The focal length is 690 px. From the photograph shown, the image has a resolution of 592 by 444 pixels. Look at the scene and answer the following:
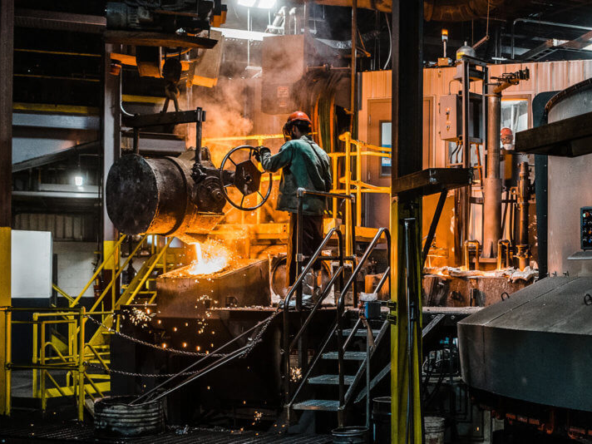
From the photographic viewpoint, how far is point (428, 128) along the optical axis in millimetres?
14374

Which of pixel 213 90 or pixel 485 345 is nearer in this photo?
pixel 485 345

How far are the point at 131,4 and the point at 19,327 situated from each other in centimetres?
1007

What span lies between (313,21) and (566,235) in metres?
11.1

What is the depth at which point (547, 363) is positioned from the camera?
205 inches

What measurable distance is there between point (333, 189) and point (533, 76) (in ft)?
17.6

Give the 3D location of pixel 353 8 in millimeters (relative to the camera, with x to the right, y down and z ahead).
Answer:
(1110, -4098, 13290)

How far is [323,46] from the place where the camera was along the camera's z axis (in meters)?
14.4

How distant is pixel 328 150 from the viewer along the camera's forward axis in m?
13.9

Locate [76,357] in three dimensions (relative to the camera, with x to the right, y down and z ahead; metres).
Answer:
(-3.66, 2.26, 11.54)

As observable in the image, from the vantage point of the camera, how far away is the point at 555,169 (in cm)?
669

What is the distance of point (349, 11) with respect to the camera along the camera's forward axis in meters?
16.8

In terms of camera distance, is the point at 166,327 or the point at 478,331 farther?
the point at 166,327

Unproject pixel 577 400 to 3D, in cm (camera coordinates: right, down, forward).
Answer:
(203, 129, 498)

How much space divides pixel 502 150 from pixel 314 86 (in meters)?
3.99

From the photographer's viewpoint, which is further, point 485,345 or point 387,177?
point 387,177

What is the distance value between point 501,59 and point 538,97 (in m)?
8.28

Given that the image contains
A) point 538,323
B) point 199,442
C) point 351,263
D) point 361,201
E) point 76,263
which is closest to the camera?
point 538,323

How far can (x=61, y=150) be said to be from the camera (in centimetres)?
1506

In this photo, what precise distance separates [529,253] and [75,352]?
7.44m

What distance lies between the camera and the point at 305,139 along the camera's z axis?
8.23 m

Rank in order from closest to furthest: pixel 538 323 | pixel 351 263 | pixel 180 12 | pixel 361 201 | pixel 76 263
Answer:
pixel 538 323
pixel 180 12
pixel 351 263
pixel 361 201
pixel 76 263

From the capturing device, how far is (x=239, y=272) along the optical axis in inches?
345
